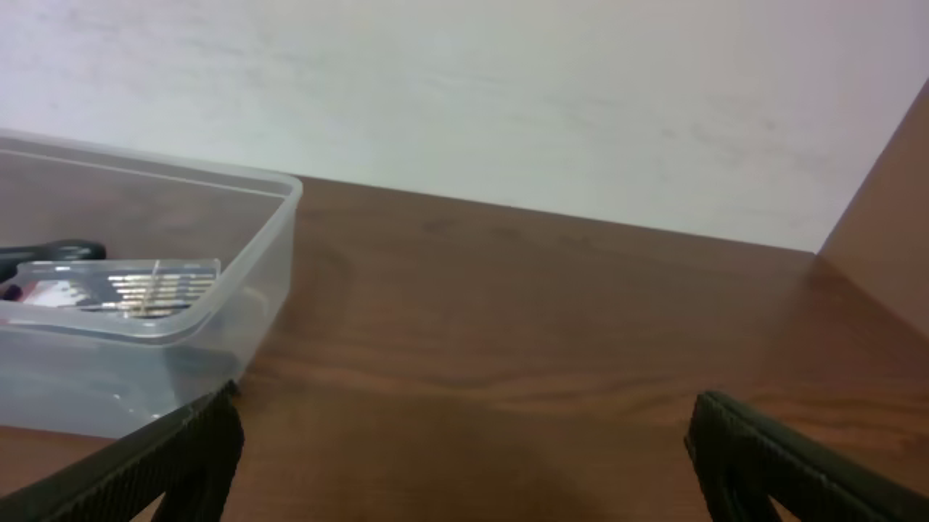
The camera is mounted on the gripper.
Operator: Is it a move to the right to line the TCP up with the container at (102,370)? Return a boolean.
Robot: false
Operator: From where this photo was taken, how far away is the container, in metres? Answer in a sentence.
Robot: I'd estimate 0.223 metres.
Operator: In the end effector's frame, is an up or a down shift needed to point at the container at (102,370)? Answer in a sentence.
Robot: Shift down.
